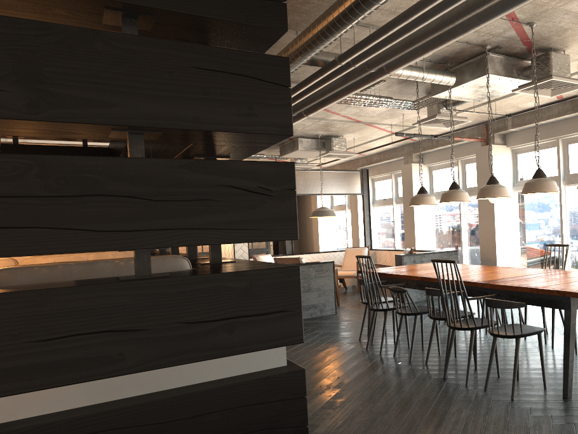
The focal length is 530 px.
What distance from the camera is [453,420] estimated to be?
336 cm

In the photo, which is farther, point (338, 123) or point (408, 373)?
point (338, 123)

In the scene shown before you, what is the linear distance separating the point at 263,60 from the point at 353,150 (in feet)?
34.7

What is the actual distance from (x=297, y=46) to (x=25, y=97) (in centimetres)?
311

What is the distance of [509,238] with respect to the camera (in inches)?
346

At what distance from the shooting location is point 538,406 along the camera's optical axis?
3.34 metres

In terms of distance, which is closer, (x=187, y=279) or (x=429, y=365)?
(x=187, y=279)

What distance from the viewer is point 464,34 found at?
3.70 metres

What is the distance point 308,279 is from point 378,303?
2.52 meters

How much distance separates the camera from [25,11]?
6.73 ft

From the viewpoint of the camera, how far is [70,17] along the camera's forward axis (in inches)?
81.9

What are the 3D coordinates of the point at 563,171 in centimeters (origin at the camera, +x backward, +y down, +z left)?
(-775, -77, -431)

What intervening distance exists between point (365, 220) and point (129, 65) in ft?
37.9

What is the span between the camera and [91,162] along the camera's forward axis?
1873 mm

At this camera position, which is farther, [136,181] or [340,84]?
[340,84]

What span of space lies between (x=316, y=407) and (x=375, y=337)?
241 centimetres

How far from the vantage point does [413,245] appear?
37.5 ft

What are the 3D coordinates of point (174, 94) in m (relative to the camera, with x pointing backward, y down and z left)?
(-1.95, -0.40, 0.35)

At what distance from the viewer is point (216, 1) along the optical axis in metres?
2.00

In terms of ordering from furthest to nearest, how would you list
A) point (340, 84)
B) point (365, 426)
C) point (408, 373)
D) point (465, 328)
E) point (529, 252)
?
point (529, 252) → point (340, 84) → point (408, 373) → point (465, 328) → point (365, 426)

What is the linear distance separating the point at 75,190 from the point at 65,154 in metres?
5.22

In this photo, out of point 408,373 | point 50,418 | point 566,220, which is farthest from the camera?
point 566,220

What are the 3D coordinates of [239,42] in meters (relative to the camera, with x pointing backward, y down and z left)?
(-2.23, -0.67, 0.17)
